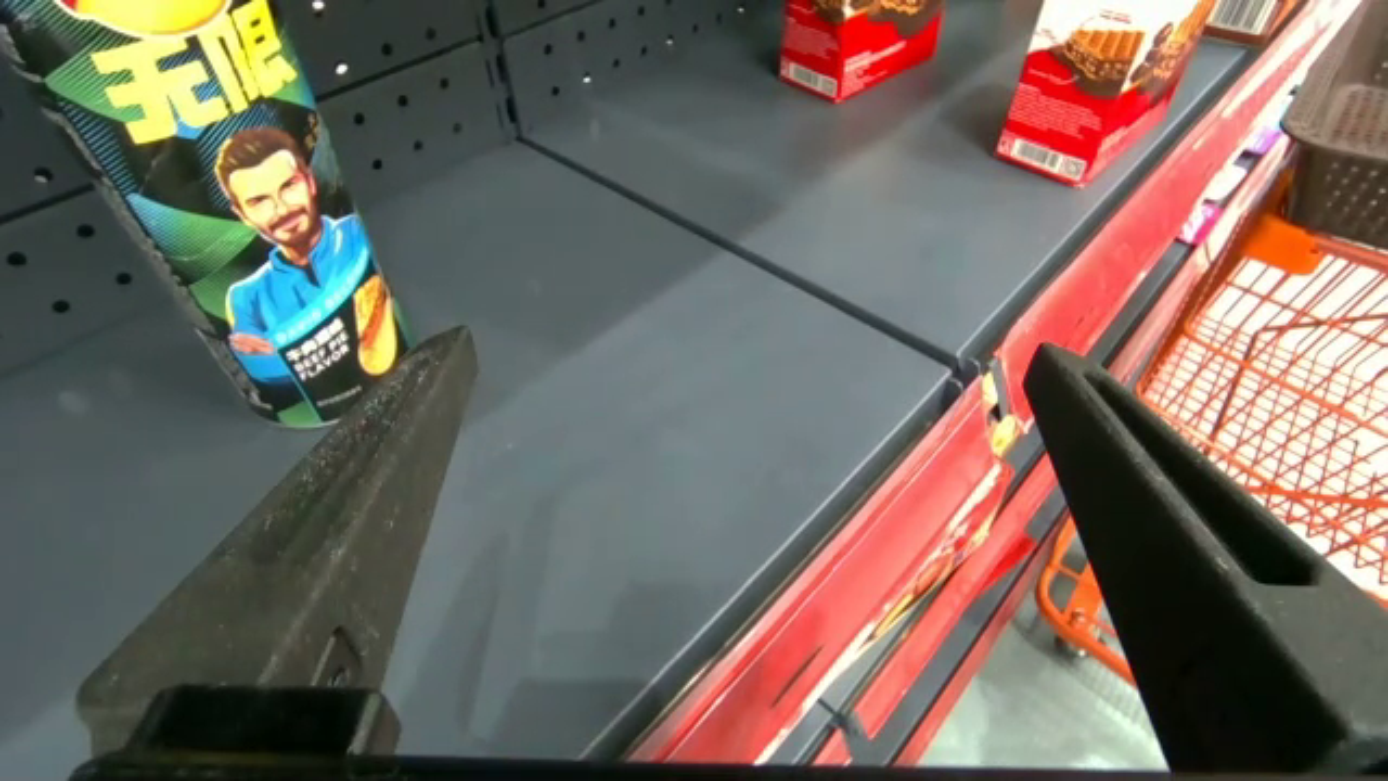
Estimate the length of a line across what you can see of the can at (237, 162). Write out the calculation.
Actual size ~ 6.7 cm
Endpoints: (133, 234), (315, 109)
Apparent size = sqrt((315 - 133)**2 + (234 - 109)**2) = 221 px
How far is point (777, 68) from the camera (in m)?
0.479
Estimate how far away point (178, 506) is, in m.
0.262
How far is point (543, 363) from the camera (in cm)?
30.2
